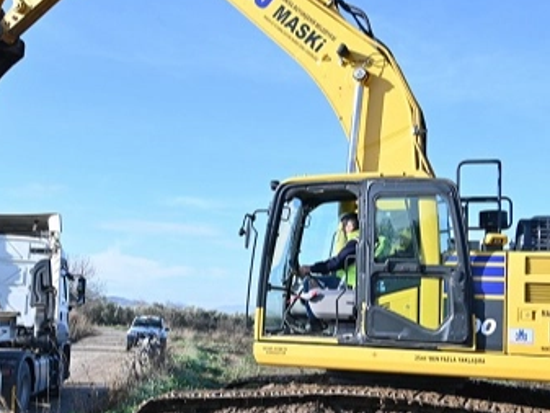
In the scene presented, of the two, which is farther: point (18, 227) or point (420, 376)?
point (18, 227)

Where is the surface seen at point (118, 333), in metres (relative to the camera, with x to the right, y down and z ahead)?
(-8.32, 6.78, 43.12)

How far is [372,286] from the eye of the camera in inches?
293

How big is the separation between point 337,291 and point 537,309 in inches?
66.7

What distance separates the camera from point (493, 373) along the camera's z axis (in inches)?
281

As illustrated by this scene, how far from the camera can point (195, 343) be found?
35.2 metres

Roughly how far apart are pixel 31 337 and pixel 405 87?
9303mm

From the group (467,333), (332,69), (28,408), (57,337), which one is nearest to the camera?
(467,333)

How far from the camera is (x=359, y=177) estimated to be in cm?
775

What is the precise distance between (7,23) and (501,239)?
640 cm

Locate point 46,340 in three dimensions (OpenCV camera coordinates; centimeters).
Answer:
(-439, 258, 1543)

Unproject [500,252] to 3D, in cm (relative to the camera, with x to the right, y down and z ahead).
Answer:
(194, 40, 750)

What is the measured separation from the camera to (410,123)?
8338mm

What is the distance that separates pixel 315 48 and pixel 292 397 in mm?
3614

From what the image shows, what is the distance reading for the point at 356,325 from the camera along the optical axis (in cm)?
751

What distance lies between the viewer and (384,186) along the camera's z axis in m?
7.63

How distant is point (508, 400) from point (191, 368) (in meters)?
13.1

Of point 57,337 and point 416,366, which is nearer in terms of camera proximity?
point 416,366

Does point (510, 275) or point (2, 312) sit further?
point (2, 312)

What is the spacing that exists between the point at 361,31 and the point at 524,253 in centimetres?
288

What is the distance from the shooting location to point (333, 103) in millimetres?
8722

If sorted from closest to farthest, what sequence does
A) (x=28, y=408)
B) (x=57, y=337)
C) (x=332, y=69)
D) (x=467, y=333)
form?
1. (x=467, y=333)
2. (x=332, y=69)
3. (x=28, y=408)
4. (x=57, y=337)

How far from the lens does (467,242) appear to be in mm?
7422
